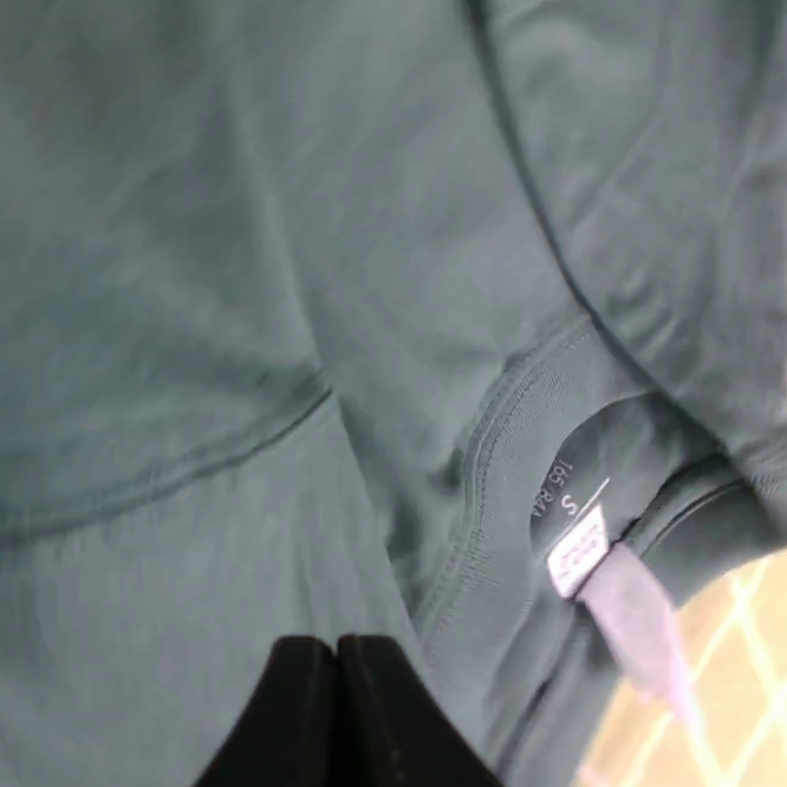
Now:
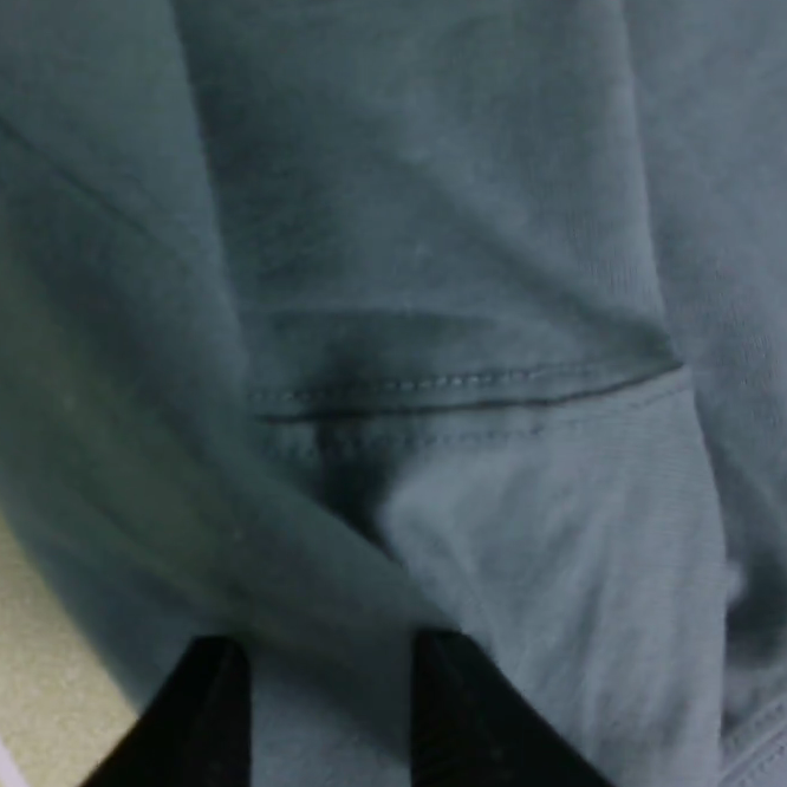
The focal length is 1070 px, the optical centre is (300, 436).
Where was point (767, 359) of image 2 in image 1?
[391, 351]
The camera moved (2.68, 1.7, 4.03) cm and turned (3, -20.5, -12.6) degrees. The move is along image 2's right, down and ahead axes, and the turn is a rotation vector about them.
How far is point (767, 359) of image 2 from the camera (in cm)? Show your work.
Same point in image 1: (391, 351)
Lens distortion: small
With the camera's turn undone = (391, 351) rotated by (-3, 20.5, 12.6) degrees = (816, 471)
Disparity in y = 471 − 359 = 112 px
Pixels from centre = 471 − 436 = 35 px
Depth = (focal length × move down − pixels from centre × move ahead) ÷ disparity = (1070 × 1.7 − 35 × 4.03) ÷ 112 = (1819 − 141.05) ÷ 112 = 1677.95 ÷ 112 = 15.0 cm
